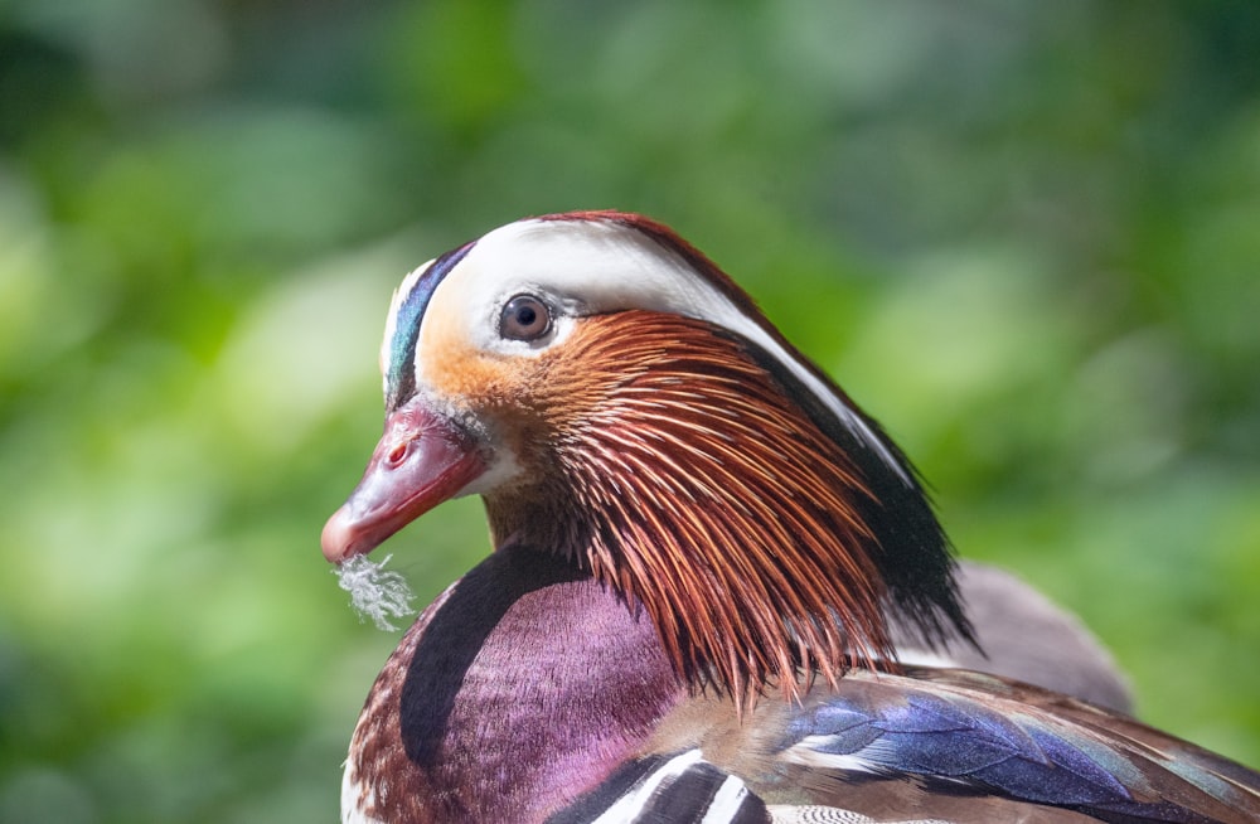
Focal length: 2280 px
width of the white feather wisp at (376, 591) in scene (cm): 0.9
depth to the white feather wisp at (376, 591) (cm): 36.0
